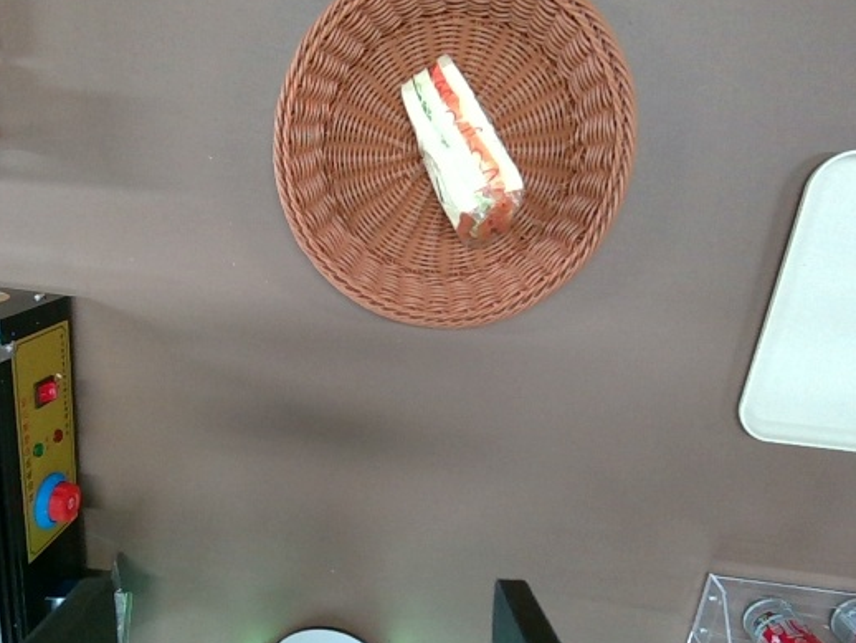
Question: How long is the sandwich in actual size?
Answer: ~15.1 cm

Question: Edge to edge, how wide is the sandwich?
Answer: ~5.8 cm

